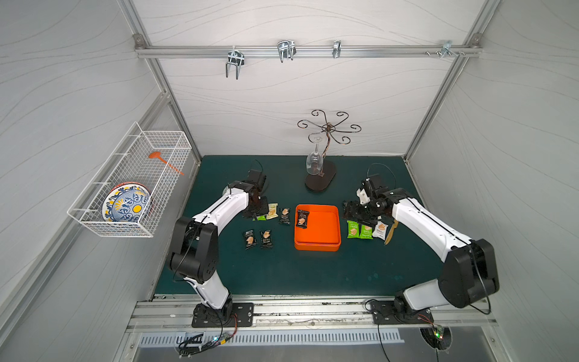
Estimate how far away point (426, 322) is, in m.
0.73
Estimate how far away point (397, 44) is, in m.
0.82
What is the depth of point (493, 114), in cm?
74.3
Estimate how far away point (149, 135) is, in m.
0.78
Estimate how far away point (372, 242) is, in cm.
91.5
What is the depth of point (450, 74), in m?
0.90
